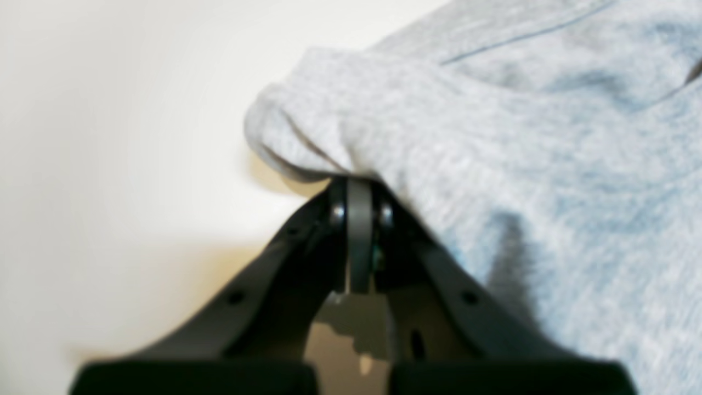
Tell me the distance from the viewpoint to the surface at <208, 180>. 133 millimetres
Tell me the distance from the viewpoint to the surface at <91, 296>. 154 millimetres
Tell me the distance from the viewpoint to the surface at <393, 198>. 101 millimetres
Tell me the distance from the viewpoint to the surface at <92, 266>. 153 millimetres
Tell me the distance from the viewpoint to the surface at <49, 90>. 153 millimetres
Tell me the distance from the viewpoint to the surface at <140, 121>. 140 millimetres
